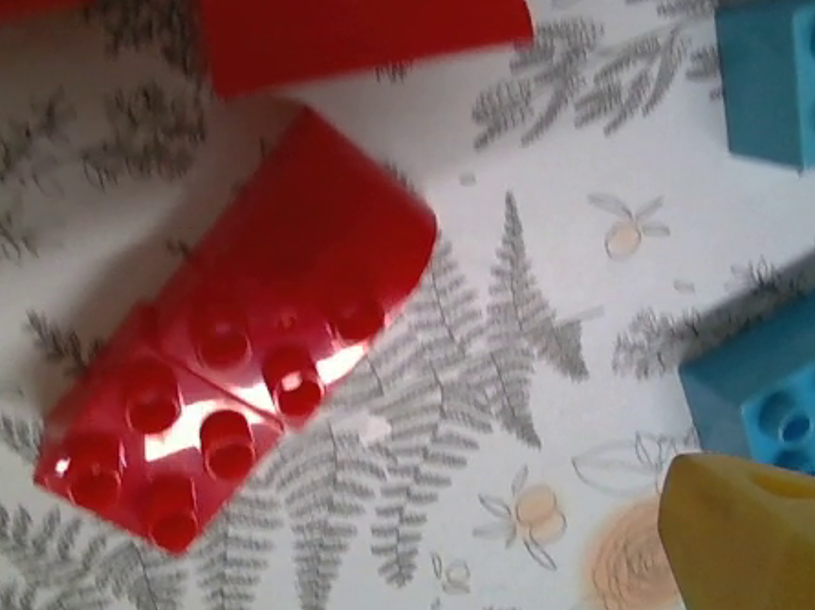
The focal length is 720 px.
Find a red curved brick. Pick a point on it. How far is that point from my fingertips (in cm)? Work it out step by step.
Where the fingertips would meet: pixel (324, 491), depth ≈ 9.4 cm
Red curved brick: pixel (251, 359), depth ≈ 12.1 cm
Ahead = object depth − fingertip depth = 12.1 − 9.4 = 2.7 cm
Right of the fingertips ≈ -1.2 cm
Down from the fingertips ≈ -1.2 cm
Distance = √(ahead² + right² + down²) = √(2.7² + (-1.2)² + (-1.2)²) = 3.2 cm
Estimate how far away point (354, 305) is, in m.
0.122
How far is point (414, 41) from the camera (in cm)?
10.1
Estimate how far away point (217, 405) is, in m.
0.121
